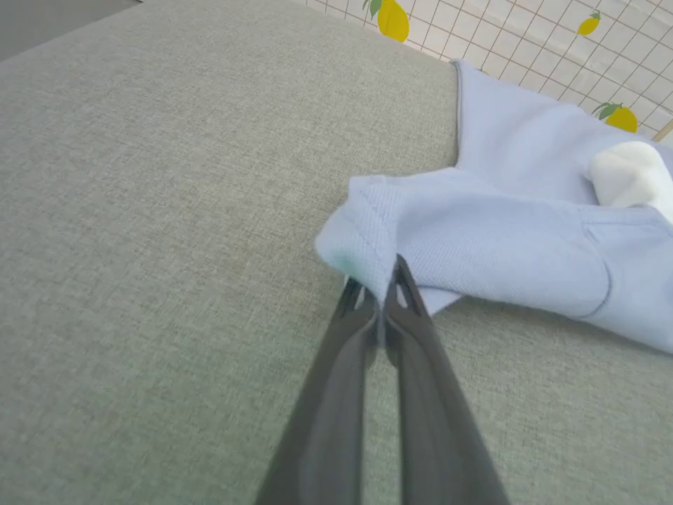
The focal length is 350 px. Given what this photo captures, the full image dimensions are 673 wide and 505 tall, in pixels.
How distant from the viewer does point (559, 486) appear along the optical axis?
124 mm

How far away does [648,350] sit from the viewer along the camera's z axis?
16.0cm

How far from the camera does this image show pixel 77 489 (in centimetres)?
11.0

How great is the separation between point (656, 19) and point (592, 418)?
85.1 centimetres

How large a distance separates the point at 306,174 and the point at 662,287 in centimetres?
19.4

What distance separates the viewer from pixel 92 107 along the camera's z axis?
19.5 centimetres

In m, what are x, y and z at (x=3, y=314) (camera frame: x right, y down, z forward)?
(-0.122, 0.023, 0.131)

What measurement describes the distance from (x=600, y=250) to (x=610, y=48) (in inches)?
30.67

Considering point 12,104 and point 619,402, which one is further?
point 12,104

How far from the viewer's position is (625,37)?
1.986ft

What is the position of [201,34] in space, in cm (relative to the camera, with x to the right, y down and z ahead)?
(-10.4, -16.9, 26.3)

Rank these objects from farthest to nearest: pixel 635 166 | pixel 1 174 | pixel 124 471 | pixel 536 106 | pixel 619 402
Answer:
pixel 536 106 → pixel 635 166 → pixel 1 174 → pixel 619 402 → pixel 124 471

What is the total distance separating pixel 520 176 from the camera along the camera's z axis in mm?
208

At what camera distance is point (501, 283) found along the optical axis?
137mm

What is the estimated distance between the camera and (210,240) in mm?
158

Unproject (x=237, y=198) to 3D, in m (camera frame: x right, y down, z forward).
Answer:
(-0.049, -0.027, 0.173)

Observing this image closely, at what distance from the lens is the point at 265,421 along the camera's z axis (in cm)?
12.5

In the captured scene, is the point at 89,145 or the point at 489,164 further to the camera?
the point at 489,164

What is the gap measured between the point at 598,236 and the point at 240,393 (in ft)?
0.587

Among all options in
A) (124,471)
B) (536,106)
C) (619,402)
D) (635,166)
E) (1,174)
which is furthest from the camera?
(536,106)

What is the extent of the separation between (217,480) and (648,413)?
184 millimetres

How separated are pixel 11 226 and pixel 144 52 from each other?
0.152m

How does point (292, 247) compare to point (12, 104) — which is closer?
point (292, 247)
